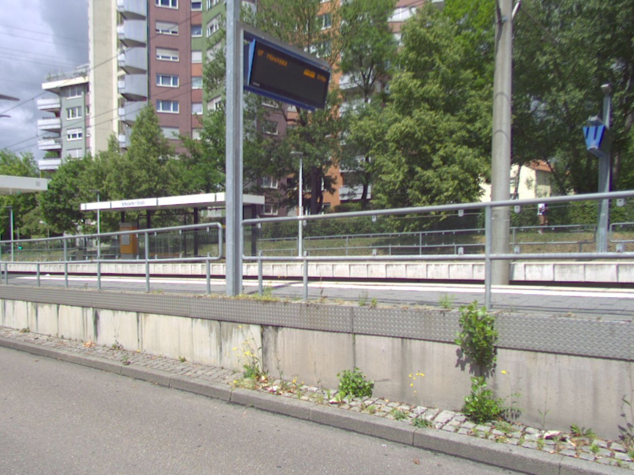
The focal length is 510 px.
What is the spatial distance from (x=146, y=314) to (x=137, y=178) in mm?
29907

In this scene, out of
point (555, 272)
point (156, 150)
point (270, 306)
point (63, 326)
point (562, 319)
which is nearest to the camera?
point (562, 319)

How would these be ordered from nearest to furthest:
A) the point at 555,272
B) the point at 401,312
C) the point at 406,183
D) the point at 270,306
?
the point at 401,312
the point at 270,306
the point at 555,272
the point at 406,183

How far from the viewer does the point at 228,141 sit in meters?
6.11

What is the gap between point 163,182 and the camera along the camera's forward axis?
3908 centimetres

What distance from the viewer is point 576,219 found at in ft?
87.3

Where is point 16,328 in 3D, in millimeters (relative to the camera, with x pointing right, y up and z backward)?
(-5892, -1731, -9383)

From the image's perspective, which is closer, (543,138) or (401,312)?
(401,312)

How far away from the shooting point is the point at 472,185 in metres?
22.8

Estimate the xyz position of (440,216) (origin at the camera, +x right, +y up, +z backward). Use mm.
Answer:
(5356, 865, -23088)

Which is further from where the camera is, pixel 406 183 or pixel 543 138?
pixel 543 138

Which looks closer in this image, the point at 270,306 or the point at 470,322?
the point at 470,322

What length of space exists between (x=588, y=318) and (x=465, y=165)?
1985cm

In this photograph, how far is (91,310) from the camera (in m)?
7.71

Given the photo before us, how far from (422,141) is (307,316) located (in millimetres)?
19204

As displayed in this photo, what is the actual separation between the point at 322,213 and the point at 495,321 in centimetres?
193

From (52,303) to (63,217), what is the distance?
3679cm

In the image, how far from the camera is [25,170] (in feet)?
228

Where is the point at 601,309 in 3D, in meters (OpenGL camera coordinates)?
(2.15, -0.54, -4.16)

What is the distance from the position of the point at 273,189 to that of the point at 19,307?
44864 millimetres

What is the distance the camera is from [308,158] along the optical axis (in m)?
36.6

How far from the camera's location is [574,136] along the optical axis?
84.4ft

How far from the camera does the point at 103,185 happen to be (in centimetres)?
3898
